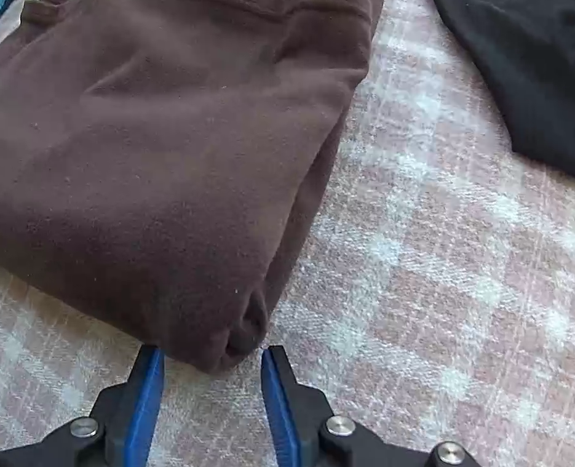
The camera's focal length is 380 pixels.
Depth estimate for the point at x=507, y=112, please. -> The point at x=507, y=112 sits about 16 centimetres away.
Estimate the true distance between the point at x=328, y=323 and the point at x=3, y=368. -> Estimated: 17 centimetres.
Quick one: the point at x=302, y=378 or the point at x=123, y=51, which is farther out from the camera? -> The point at x=123, y=51 is further.
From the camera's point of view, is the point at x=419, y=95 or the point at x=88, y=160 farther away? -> The point at x=419, y=95 is farther.
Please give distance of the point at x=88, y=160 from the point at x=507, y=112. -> Around 20 centimetres, point to point.
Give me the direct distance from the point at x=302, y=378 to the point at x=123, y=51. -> That's roughly 18 centimetres.
